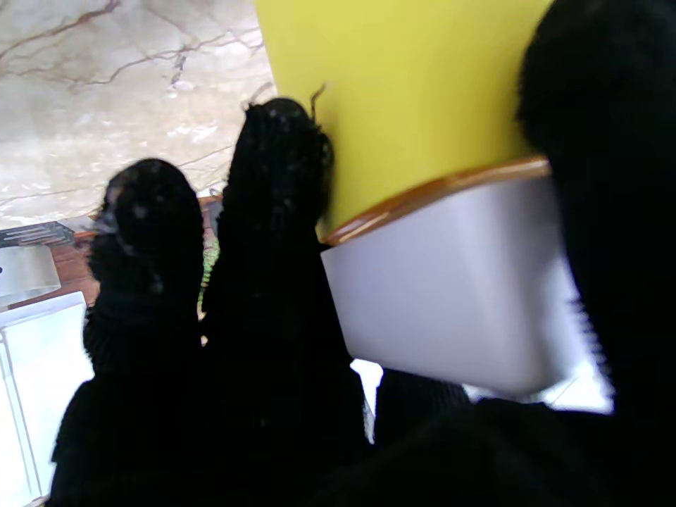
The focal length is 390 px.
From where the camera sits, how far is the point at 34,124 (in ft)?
0.561

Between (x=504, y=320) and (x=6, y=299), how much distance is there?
46.6 centimetres

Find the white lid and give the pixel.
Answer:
(455, 282)

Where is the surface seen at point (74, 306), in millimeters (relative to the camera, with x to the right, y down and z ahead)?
(-284, 57, 383)

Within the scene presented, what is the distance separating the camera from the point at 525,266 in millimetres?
65

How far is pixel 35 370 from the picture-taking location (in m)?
0.346

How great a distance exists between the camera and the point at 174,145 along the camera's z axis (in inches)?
9.66

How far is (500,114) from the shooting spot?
0.215 ft

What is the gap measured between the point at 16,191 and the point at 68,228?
8.47 inches

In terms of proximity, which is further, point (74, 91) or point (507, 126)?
point (74, 91)

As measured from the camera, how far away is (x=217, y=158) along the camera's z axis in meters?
0.291

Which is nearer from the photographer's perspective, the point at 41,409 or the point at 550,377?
the point at 550,377

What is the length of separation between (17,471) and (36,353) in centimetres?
10.6

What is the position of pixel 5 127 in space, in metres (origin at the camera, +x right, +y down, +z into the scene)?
(-0.159, -0.061, 0.165)

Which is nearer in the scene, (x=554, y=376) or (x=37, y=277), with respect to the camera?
(x=554, y=376)

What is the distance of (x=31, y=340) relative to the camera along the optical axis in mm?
353

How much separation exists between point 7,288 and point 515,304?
1.544 feet

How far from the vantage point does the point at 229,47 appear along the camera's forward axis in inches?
7.03
